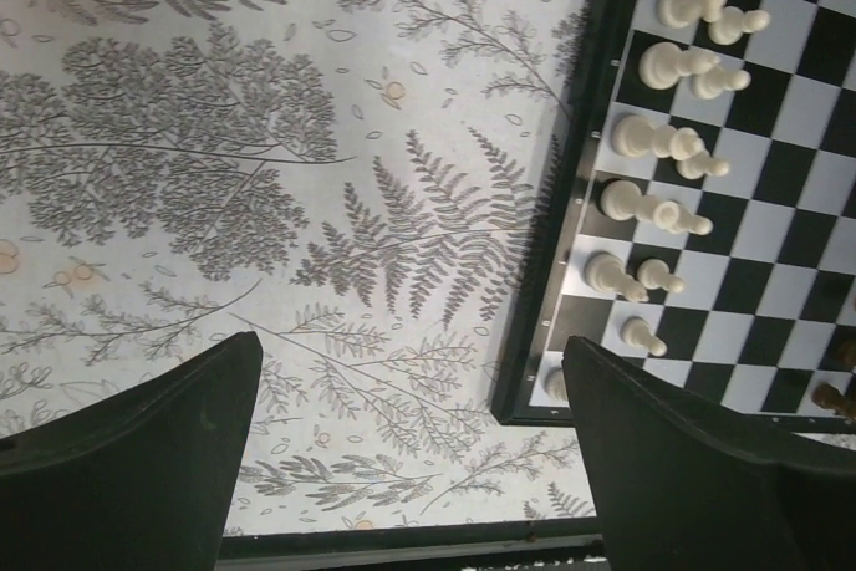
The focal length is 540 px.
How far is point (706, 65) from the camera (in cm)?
21.4
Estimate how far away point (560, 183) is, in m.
0.256
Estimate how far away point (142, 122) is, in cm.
21.7
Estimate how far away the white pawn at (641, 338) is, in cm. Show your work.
Actual size ≈ 2.4 cm
Edges: (625, 322), (658, 355)
Size in pixels = √((658 - 625)² + (355 - 322)²) = 47 px
Distance from the camera = focal length × actual size / size in pixels = 540 × 2.4 / 47 = 27.6 cm
